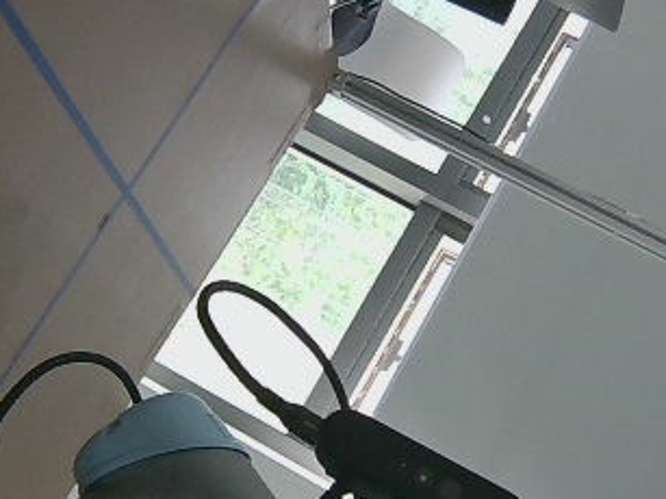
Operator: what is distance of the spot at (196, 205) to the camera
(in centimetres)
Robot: 124.6 centimetres
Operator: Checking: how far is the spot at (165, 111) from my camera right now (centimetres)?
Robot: 103.9 centimetres
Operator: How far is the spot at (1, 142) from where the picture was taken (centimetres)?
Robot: 79.6 centimetres
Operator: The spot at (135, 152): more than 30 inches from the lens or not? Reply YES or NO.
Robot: YES
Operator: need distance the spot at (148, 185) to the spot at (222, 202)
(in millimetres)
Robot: 251 millimetres
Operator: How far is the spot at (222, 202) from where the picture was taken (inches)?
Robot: 52.5 inches
